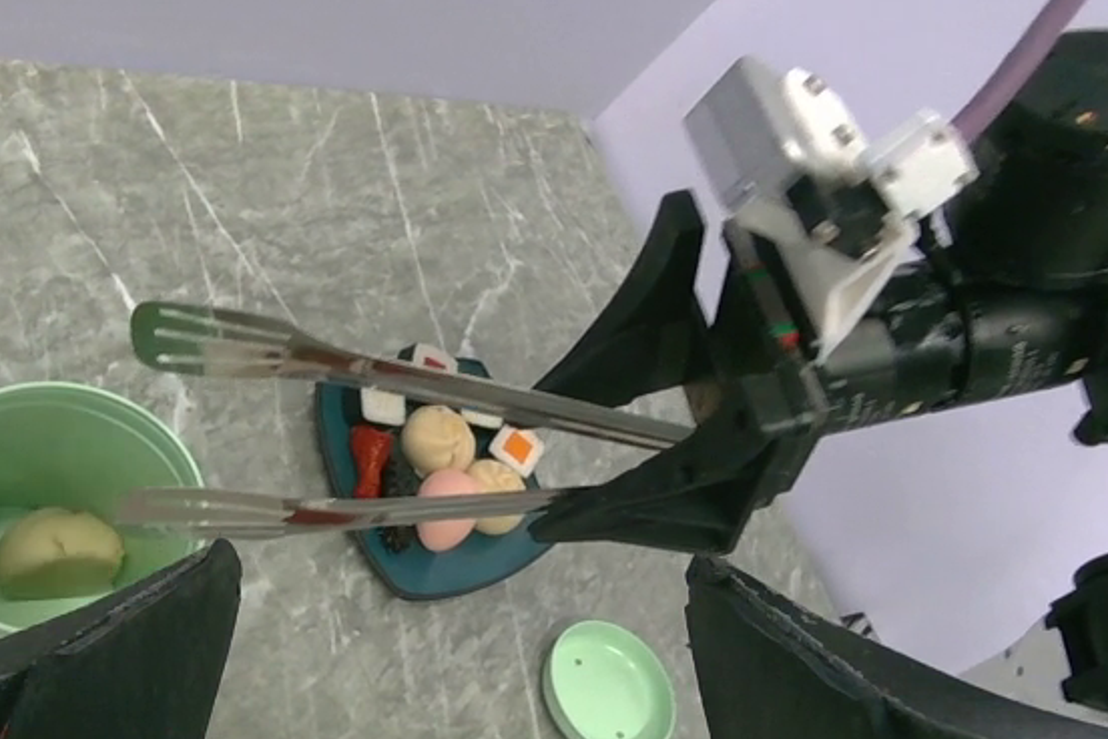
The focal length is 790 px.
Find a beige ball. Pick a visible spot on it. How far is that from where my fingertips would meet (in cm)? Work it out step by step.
Where the fingertips would meet: at (459, 568), depth ≈ 14.9 cm
Beige ball: at (438, 440), depth ≈ 57.8 cm
Forward = object depth − fingertip depth = 57.8 − 14.9 = 42.9 cm
Right of the fingertips ≈ -3.3 cm
Down from the fingertips ≈ -4.3 cm
Total distance = √(forward² + right² + down²) = √(42.9² + (-3.3)² + (-4.3)²) = 43.2 cm
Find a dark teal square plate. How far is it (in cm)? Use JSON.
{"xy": [420, 575], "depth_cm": 55.1}
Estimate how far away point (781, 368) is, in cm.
23.6
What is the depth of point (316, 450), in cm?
55.9
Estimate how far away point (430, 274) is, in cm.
70.3
